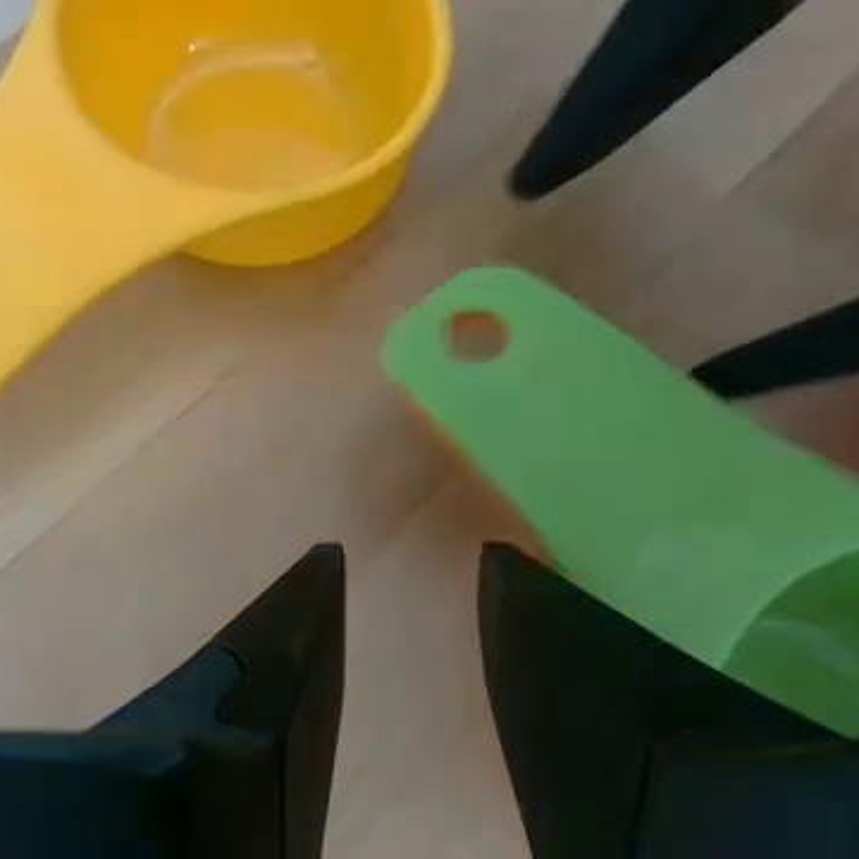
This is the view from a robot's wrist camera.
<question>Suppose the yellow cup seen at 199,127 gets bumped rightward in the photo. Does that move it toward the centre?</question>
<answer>yes</answer>
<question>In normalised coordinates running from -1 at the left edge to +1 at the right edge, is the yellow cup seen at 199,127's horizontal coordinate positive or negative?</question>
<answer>negative</answer>
